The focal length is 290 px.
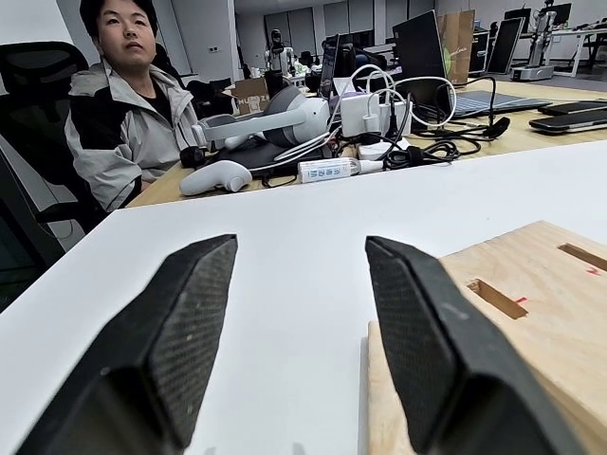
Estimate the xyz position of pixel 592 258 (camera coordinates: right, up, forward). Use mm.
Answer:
(214, -17, 210)

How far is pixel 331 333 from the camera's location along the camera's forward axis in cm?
21.2

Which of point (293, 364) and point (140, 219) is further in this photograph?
point (140, 219)

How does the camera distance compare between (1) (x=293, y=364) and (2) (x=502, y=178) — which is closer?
(1) (x=293, y=364)

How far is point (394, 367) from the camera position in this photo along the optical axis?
0.247ft

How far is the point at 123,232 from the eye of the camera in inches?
16.36

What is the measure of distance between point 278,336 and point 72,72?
1.409m

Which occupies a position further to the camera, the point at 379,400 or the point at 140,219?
the point at 140,219

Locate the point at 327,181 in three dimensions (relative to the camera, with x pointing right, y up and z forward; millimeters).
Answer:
(42, 88, 471)

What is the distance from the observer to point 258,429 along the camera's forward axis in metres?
0.161

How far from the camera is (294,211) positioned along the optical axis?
39.4 cm

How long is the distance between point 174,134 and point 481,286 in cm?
104.8

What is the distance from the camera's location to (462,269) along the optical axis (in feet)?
0.707

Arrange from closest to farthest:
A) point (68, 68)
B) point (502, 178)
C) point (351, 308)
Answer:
1. point (351, 308)
2. point (502, 178)
3. point (68, 68)

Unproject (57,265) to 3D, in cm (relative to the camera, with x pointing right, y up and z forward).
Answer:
(-30.7, -3.9, 36.2)

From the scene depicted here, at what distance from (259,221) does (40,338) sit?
0.246 m

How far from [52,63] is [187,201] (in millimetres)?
1065

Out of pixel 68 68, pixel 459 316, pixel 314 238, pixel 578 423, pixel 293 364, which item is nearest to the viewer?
pixel 459 316

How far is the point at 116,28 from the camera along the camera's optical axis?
0.811m

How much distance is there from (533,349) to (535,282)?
0.059m

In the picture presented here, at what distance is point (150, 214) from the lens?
18.20 inches

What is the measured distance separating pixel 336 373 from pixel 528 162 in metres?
0.438

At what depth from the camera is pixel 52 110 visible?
101.7 cm
